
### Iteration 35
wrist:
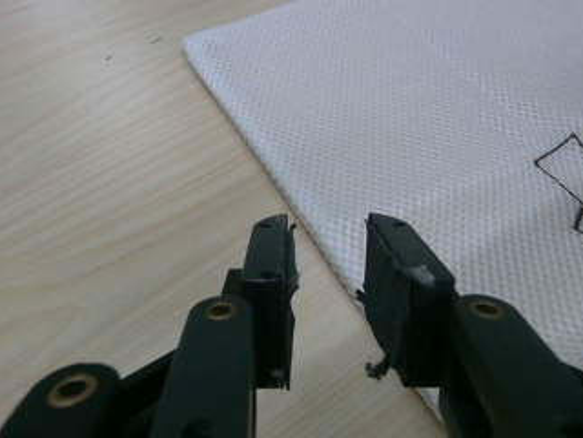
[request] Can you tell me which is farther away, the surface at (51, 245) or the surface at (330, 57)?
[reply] surface at (330, 57)
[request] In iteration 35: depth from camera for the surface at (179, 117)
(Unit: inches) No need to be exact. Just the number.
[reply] 9
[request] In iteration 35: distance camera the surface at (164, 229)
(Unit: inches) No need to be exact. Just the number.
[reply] 8

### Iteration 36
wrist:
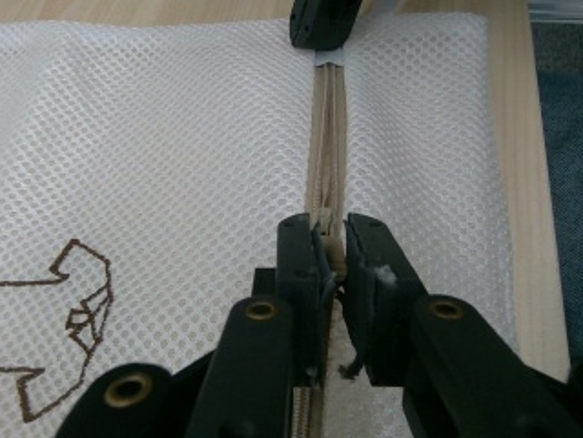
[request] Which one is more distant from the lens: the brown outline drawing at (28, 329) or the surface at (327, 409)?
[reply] brown outline drawing at (28, 329)

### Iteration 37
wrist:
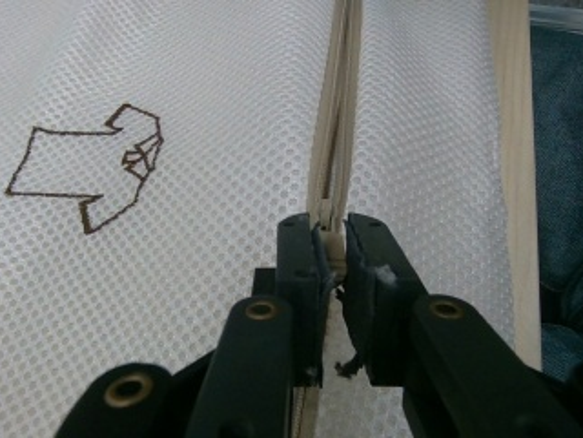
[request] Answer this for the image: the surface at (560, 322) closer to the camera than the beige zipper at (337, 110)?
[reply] No.
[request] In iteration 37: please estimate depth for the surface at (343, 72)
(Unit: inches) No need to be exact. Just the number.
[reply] 7
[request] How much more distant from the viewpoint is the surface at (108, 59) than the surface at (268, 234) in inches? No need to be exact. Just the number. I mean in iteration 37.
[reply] 2

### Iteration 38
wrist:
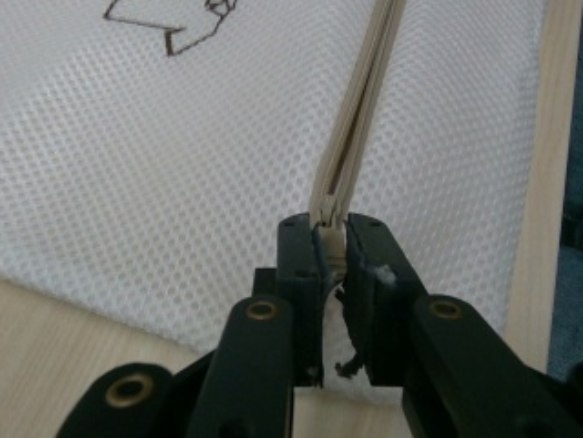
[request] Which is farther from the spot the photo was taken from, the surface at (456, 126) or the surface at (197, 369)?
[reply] surface at (456, 126)
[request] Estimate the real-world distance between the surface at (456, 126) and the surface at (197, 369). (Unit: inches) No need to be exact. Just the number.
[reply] 5
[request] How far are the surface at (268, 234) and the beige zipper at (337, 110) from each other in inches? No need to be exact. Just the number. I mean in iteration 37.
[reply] 2
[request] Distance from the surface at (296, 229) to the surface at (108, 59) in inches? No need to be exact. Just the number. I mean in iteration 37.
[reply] 6
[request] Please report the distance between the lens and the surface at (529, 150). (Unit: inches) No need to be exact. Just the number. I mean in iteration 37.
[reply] 6
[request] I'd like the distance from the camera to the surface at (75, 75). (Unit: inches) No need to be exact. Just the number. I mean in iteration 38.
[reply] 7
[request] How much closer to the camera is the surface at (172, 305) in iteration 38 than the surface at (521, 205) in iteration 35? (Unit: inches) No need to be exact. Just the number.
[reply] 2
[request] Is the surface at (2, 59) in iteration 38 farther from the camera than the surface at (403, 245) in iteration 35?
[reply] Yes.
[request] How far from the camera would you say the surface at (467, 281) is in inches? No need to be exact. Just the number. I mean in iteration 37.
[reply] 6
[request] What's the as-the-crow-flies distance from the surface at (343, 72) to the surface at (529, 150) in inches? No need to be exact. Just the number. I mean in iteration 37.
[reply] 3
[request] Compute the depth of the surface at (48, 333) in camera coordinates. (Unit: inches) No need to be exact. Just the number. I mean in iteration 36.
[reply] 6
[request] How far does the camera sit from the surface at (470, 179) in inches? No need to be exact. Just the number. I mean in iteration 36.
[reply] 6
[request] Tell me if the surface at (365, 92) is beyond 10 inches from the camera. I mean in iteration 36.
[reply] No.
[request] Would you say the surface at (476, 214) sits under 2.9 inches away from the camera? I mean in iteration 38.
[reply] No.
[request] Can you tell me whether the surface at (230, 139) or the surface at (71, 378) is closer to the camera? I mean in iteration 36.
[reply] surface at (71, 378)
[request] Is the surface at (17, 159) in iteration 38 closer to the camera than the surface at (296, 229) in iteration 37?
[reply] No.
